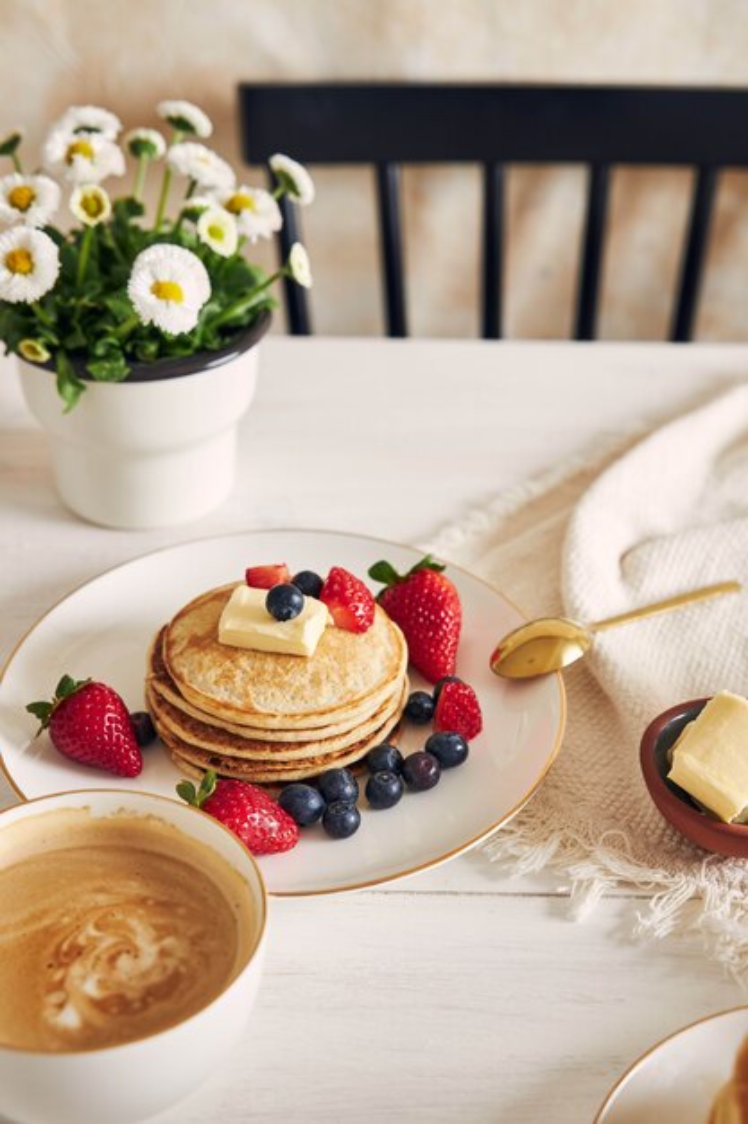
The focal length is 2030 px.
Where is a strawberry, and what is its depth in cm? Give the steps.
Position in the image: (424, 613)
Opposite edges: (388, 562), (449, 674)
Apparent size = √((449 - 388)² + (674 - 562)²) = 128 px
Physical size ≈ 5.8 cm
Distance from the camera = focal length · physical size / apparent size = 2030 · 5.8 / 128 = 92.0 cm
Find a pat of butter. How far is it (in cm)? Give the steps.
Position in the image: (264, 625)
Opposite edges: (221, 618), (323, 631)
Apparent size = √((323 - 221)² + (631 - 618)²) = 103 px
Physical size ≈ 4.4 cm
Distance from the camera = focal length · physical size / apparent size = 2030 · 4.4 / 103 = 86.7 cm
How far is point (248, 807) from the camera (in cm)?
81.2
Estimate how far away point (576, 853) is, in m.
0.85
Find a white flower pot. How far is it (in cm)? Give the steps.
Position in the image: (149, 435)
Opposite edges: (54, 474), (253, 394)
Apparent size = √((253 - 54)² + (474 - 394)²) = 214 px
Physical size ≈ 10.6 cm
Distance from the camera = focal length · physical size / apparent size = 2030 · 10.6 / 214 = 100.6 cm
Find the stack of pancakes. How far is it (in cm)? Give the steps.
Position in the image: (271, 697)
Opposite edges: (146, 695), (406, 699)
Apparent size = √((406 - 146)² + (699 - 695)²) = 260 px
Physical size ≈ 11.1 cm
Distance from the camera = focal length · physical size / apparent size = 2030 · 11.1 / 260 = 86.7 cm
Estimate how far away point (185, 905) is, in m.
0.74
